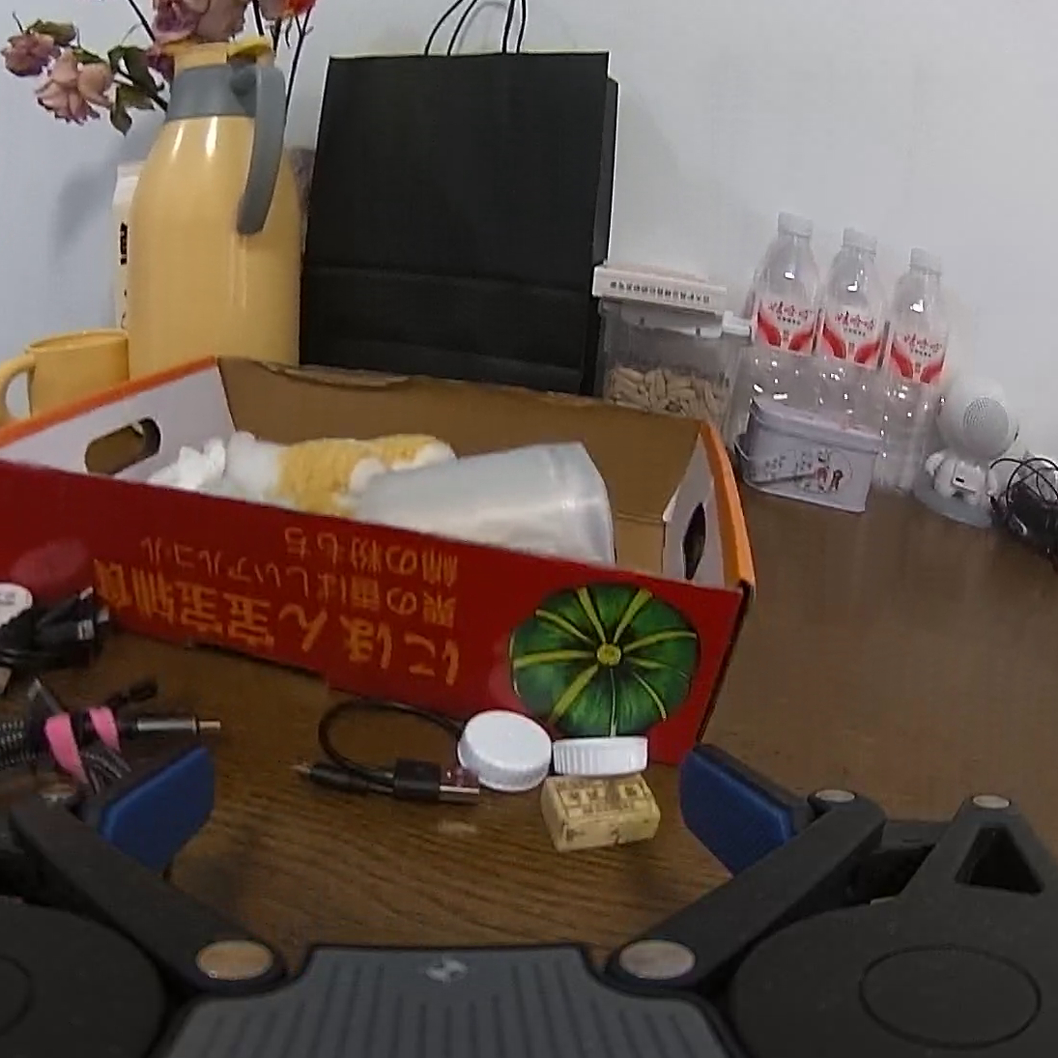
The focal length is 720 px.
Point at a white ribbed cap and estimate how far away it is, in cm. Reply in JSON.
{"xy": [584, 757], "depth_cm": 20.8}
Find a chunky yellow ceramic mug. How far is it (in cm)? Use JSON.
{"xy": [79, 363], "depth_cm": 49.2}
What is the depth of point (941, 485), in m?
0.540
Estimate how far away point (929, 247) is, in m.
0.497
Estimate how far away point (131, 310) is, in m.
0.490
